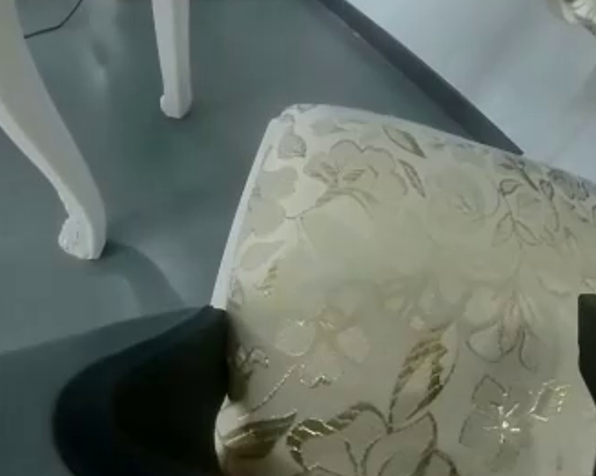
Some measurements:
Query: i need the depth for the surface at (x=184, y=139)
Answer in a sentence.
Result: The camera is separated from the surface at (x=184, y=139) by 25.3 inches.
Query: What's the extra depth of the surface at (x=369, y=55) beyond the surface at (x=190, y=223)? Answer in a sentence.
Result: Along the optical axis, the surface at (x=369, y=55) is offset behind the surface at (x=190, y=223) by 14.7 inches.
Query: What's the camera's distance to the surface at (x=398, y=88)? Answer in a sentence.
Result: Measured from the camera, the surface at (x=398, y=88) is 34.1 inches away.
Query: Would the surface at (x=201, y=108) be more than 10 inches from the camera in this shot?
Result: yes
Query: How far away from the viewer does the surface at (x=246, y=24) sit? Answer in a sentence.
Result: The camera sees the surface at (x=246, y=24) at a depth of 35.9 inches.
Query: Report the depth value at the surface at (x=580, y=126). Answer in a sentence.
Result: The camera is separated from the surface at (x=580, y=126) by 15.2 inches.
